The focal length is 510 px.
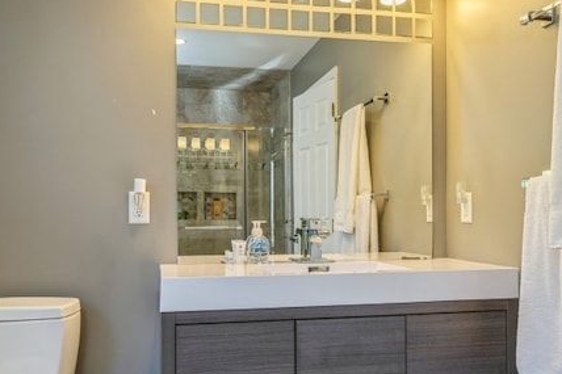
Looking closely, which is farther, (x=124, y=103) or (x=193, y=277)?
(x=124, y=103)

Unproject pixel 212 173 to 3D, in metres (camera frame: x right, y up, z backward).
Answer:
(-0.27, 0.05, -2.02)

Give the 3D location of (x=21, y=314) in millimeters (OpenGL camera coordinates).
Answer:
(-847, -417, -1638)

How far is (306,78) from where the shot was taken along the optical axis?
2141mm

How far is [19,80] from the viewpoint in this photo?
1.90 m

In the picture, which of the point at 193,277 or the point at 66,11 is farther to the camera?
the point at 66,11

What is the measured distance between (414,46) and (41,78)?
152 centimetres

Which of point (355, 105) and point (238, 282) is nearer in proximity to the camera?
point (238, 282)

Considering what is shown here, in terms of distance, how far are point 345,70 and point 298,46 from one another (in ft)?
0.73

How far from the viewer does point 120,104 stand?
1.96m

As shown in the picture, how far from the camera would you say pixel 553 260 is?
1473mm

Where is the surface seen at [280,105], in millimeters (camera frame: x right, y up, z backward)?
(-3, 332, -2113)

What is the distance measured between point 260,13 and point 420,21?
2.31ft

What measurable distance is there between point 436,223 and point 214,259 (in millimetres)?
966

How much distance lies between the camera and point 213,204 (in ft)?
6.61

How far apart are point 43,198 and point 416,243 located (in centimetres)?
151

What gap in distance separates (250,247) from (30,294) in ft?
2.72

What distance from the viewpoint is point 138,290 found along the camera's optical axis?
6.35 ft

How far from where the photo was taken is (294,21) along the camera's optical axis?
84.0 inches

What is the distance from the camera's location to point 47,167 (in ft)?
6.23

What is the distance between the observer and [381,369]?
1.59 m
